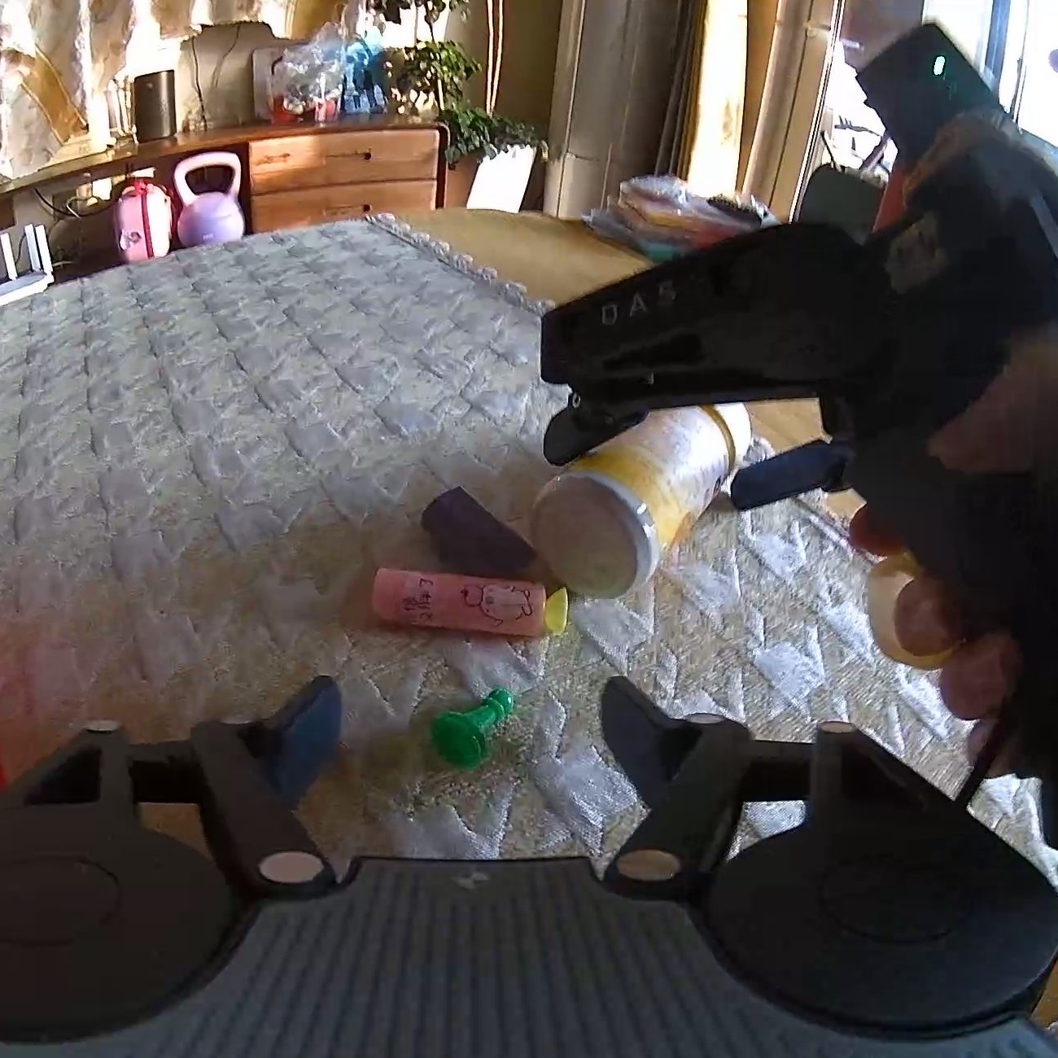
Figure out whether the quilted cloth near x=217, y=408 or the sideboard near x=347, y=176 is nearer the camera. Tell me briefly.
The quilted cloth sits closer.
What's the range from the camera to the green peg near x=472, y=727? (Unit: m) Tell me briefly.
About 0.155 m from the camera.
width of the green peg near x=472, y=727? (Unit: m) Tell me briefly.
My estimate is 0.014 m.
What is the distance between the green peg near x=472, y=727 and the sideboard near x=347, y=176, measured point to point? (Unit: m) Tell me briefly.
The distance is about 1.562 m.
